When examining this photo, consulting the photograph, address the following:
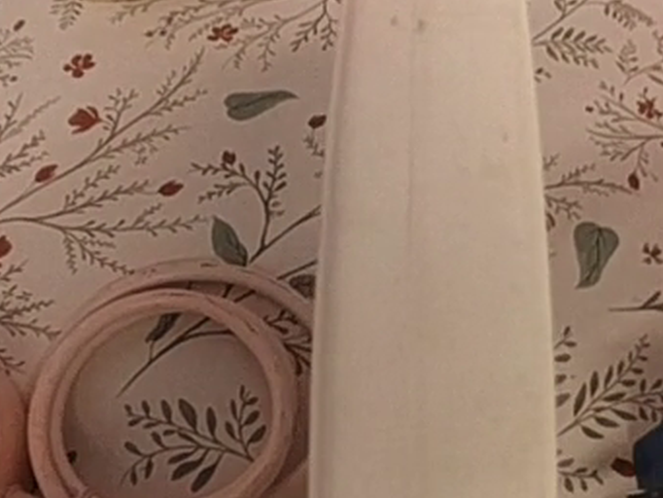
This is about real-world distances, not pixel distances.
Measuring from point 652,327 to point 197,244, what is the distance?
181 millimetres

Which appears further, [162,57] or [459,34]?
[162,57]

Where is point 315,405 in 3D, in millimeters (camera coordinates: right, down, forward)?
(-2, 19, 80)

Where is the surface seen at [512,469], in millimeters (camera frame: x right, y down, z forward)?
(21, 26, 72)

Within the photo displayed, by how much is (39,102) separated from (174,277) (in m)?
0.13

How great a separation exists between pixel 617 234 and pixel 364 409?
0.21 metres

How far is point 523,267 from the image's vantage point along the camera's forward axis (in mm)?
82

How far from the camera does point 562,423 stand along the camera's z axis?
0.22 metres

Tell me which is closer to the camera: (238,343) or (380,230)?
(380,230)

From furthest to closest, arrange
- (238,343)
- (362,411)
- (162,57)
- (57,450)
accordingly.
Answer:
(162,57)
(238,343)
(57,450)
(362,411)

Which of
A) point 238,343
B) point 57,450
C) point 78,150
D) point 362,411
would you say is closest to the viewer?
point 362,411

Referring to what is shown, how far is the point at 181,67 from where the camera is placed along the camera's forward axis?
310 mm

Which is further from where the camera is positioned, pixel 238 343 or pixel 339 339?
pixel 238 343

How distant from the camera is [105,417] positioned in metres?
0.22

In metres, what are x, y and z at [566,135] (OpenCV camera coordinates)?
(0.105, -0.053, 0.285)

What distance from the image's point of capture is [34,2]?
0.35 m

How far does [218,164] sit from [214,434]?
11.5 centimetres

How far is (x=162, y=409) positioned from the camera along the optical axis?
22.3 cm

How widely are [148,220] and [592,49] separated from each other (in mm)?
234

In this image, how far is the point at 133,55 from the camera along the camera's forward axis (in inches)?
12.45

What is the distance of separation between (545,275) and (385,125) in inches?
1.21

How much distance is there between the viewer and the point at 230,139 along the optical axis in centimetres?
28.5

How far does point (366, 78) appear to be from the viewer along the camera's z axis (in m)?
0.10
